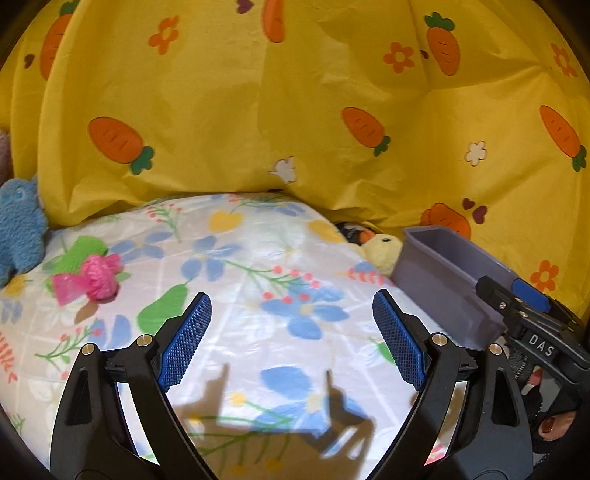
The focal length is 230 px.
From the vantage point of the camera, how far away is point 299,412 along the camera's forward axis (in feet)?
0.495

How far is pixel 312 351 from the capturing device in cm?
21.0

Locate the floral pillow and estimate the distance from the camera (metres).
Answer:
(258, 266), 0.309 metres

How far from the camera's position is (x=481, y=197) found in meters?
0.390

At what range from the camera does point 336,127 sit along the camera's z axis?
0.476 m

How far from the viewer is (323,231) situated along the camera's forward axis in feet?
1.317

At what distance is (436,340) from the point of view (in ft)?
0.214

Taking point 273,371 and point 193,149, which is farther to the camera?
point 193,149

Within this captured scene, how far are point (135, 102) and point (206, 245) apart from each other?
1.026ft

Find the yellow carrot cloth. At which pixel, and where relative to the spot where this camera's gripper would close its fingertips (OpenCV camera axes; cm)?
[258,111], offset (-5.3, -23.4, 18.9)

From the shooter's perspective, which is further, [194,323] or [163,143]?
[163,143]

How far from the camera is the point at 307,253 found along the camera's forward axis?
1.123 ft

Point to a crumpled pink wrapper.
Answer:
(92, 281)

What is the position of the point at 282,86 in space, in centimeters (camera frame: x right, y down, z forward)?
(-1.6, -24.9, 31.5)

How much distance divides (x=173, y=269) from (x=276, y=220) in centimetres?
19.6

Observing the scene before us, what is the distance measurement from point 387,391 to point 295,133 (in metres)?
0.431

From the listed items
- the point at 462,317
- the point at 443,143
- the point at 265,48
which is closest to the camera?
the point at 462,317

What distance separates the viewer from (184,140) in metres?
0.349

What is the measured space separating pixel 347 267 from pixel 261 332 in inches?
6.77

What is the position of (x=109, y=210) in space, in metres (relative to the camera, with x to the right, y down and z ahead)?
(-0.365, -0.051, 0.337)
